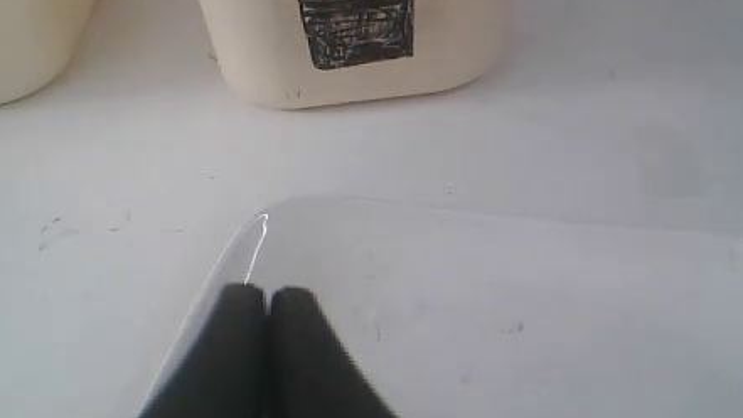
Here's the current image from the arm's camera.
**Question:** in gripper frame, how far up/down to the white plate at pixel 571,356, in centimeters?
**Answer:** Down 12 centimeters.

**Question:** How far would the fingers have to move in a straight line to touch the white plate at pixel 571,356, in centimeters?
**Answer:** 23 centimeters.

